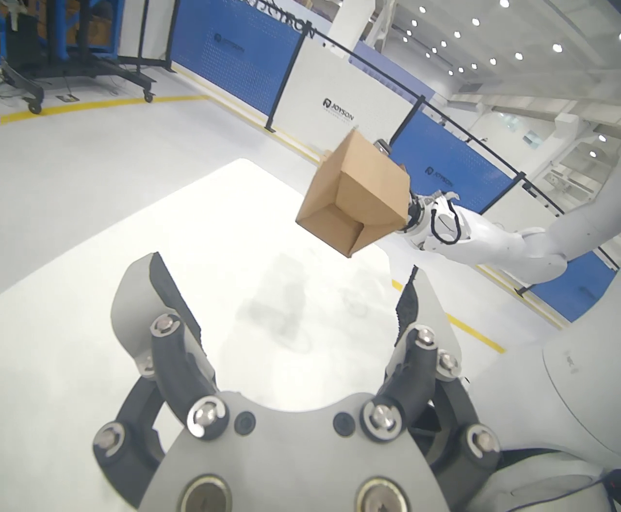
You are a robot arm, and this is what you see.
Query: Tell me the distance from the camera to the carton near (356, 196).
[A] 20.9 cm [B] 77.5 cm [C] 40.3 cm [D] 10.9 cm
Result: [A] 20.9 cm
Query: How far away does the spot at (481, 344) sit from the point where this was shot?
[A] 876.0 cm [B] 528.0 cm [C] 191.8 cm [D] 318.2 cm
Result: [C] 191.8 cm
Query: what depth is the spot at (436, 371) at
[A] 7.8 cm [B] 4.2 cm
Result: [A] 7.8 cm
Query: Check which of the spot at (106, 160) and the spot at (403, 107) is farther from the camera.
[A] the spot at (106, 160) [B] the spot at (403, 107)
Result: [B] the spot at (403, 107)
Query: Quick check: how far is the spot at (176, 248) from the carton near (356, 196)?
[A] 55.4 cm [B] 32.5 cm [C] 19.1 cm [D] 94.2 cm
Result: [B] 32.5 cm
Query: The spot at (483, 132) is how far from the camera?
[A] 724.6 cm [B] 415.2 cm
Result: [B] 415.2 cm
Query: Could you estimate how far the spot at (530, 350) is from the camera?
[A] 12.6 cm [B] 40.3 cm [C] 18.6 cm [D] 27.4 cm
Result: [B] 40.3 cm
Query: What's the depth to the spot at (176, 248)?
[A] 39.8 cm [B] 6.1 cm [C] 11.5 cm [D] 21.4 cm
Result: [A] 39.8 cm
